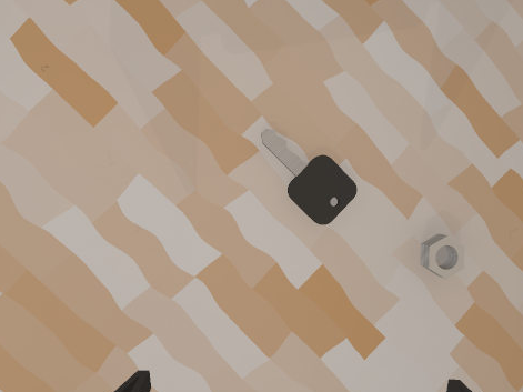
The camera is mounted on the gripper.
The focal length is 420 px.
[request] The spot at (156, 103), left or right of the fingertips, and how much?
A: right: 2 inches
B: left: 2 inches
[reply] B: left: 2 inches
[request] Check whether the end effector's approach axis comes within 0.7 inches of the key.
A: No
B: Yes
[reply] A: No
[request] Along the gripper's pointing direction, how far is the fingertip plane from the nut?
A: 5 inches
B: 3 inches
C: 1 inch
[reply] B: 3 inches
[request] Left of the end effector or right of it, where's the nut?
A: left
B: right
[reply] B: right
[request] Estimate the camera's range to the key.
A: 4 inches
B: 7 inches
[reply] B: 7 inches
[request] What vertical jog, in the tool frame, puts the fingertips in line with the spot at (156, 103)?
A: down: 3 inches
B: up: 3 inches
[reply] B: up: 3 inches
